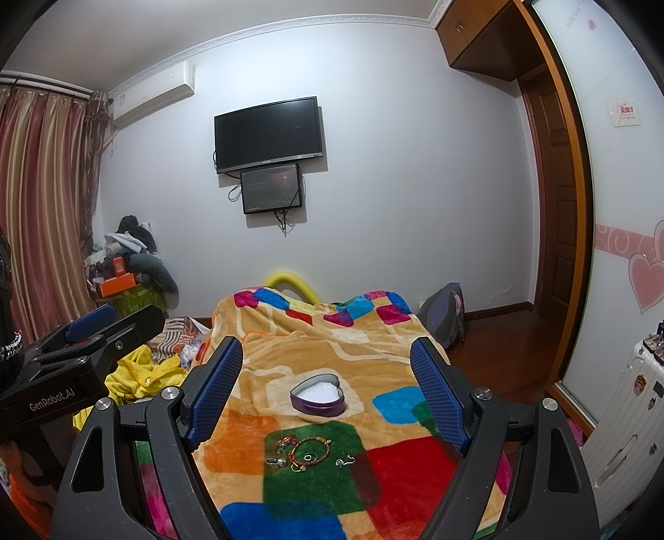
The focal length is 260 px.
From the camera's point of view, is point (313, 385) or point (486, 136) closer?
point (313, 385)

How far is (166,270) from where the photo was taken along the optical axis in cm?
169.6

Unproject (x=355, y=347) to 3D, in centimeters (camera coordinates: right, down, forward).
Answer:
(8.0, 18.3, 62.4)

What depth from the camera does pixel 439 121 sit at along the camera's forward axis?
1.448 metres

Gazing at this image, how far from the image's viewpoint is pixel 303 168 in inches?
62.16

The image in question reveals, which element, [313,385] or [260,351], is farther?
[260,351]

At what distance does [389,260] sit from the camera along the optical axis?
5.615 feet

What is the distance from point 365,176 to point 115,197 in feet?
6.956

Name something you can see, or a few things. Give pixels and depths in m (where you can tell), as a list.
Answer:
- backpack (446,312): 1.470 m
- suitcase (623,411)
- bracelet (311,448)

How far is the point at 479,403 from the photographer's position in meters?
0.073

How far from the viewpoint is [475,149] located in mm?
1480

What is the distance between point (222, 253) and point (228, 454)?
63.83 inches

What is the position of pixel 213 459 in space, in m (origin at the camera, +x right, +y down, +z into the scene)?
(-0.159, 0.265, 0.272)

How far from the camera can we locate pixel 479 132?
1.442m

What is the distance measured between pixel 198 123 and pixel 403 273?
1873mm

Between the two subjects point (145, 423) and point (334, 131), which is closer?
point (145, 423)

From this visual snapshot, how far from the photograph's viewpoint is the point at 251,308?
2.894ft

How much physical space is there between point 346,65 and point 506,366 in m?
2.261
